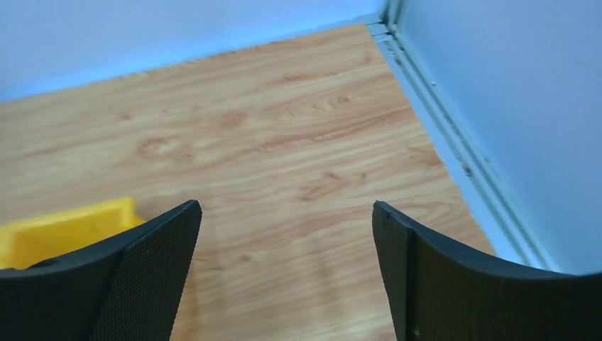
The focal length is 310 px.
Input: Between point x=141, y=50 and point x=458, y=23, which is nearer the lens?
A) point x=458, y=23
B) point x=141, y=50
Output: A)
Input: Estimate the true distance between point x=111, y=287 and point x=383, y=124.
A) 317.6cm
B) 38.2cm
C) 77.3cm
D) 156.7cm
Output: B)
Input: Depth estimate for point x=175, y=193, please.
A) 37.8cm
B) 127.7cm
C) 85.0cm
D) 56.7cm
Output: A)
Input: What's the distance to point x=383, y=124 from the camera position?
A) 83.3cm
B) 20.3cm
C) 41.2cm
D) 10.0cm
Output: C)
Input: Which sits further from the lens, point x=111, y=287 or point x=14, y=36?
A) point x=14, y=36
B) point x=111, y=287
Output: A)
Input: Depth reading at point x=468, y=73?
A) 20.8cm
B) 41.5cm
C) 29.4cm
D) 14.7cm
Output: B)
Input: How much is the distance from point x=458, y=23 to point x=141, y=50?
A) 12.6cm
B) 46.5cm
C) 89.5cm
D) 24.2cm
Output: B)
